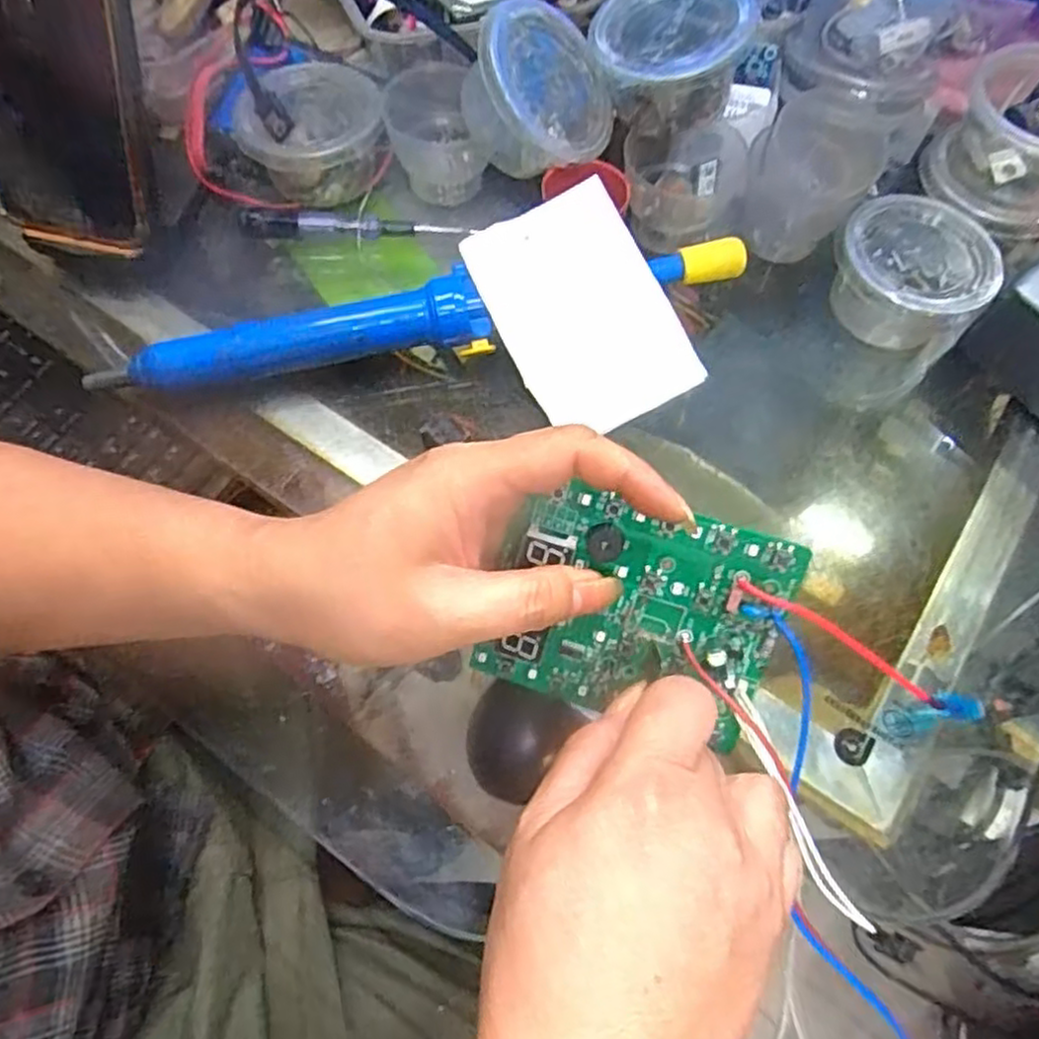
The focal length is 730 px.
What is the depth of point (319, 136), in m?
0.386
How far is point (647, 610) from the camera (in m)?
0.275
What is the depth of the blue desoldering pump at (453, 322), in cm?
36.4
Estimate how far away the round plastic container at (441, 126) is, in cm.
41.4
